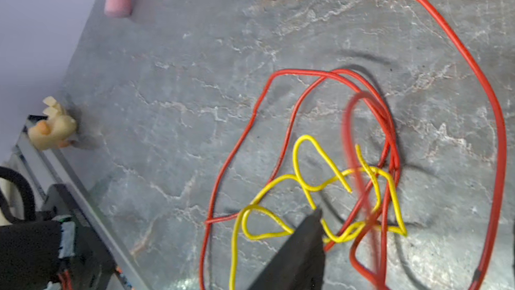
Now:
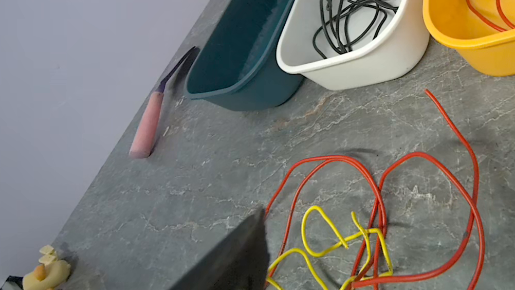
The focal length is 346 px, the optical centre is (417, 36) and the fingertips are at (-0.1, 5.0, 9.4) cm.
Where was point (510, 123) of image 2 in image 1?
out of view
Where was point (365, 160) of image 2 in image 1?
[373, 76]
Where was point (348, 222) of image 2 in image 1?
[352, 150]
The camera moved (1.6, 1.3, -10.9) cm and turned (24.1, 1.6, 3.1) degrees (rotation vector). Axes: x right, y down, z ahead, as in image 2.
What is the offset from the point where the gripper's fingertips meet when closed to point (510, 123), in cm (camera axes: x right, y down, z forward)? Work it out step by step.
Same point in image 1: out of view, so can't triangulate
Depth by eye ≈ 25.9 cm
Right of the camera ≈ 6.9 cm
Down from the camera ≈ 6.1 cm
From the fingertips = (right, down, depth) − fingertips = (6.9, 6.1, 25.9) − (-0.1, 5.0, 9.4) = (7.0, 1.1, 16.5) cm
Between the fingers? no
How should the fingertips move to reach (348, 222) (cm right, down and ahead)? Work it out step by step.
Same point in image 1: (352, 150)
Lens distortion: small
With the camera's turn undone = (352, 150) rotated by (-24.1, -1.6, -3.1) degrees = (334, 358)
Parallax in y = 358 − 222 = 136 px
Pixels from centre = 358 − 36 = 322 px
Depth = (focal length × move down − pixels from centre × move ahead) / parallax = (346 × 1.3 − 322 × (-10.9)) / 136 = (449.8 − (-3509.8)) / 136 = 3959.6 / 136 = 29.1 cm
Right of the camera ≈ -5.9 cm
Down from the camera ≈ 14.7 cm
From the fingertips = (right, down, depth) − fingertips = (-5.9, 14.7, 29.1) − (-0.1, 5.0, 9.4) = (-5.8, 9.7, 19.7) cm
Between the fingers? no
